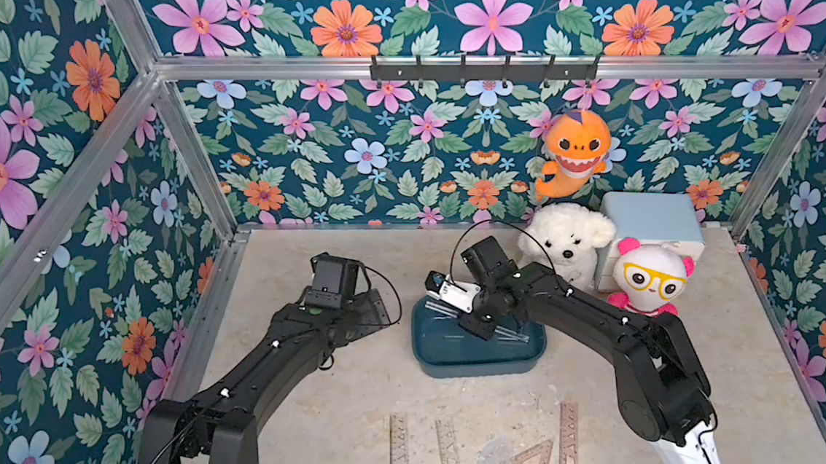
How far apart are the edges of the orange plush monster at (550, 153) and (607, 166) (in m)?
0.110
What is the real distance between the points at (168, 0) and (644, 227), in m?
0.907
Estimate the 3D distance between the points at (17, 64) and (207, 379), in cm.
56.4
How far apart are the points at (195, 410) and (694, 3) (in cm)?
93.7
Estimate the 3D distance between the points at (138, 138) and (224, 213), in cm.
28.8
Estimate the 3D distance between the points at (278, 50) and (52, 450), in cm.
71.9
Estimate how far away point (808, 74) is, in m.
0.950
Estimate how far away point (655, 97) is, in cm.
102.5
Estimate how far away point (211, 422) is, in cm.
48.1
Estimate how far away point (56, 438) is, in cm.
76.6
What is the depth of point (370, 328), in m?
0.839
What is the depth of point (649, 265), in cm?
95.5
